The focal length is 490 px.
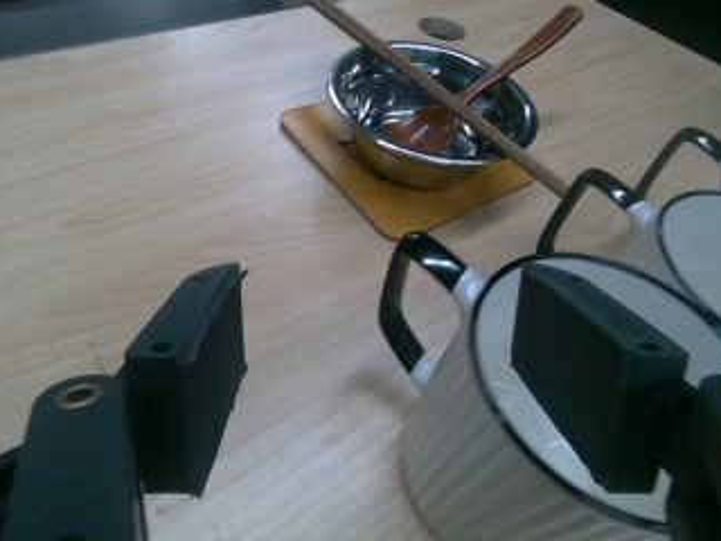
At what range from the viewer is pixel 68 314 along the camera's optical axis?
0.743ft

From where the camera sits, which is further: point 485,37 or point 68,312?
point 485,37

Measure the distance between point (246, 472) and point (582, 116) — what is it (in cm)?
39.1

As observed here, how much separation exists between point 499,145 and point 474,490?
19.3 cm

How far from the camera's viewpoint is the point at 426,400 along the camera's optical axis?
18.1 cm

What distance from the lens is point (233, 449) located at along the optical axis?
203 mm

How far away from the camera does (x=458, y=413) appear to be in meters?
0.151

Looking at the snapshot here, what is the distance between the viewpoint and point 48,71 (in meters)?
0.343

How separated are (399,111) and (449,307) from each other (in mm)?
147

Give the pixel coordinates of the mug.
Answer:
(550,449)

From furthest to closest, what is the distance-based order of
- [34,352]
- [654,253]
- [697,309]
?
1. [34,352]
2. [654,253]
3. [697,309]

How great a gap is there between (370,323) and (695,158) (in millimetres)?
331

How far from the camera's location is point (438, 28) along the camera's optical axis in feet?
1.607

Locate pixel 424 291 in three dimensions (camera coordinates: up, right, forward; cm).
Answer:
(-1.2, 3.5, 27.4)

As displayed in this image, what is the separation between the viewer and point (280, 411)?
0.714 feet

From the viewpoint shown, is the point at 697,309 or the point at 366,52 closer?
the point at 697,309

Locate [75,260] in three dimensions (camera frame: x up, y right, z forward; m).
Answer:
(0.005, -0.150, 0.246)

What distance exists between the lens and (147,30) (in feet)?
4.914
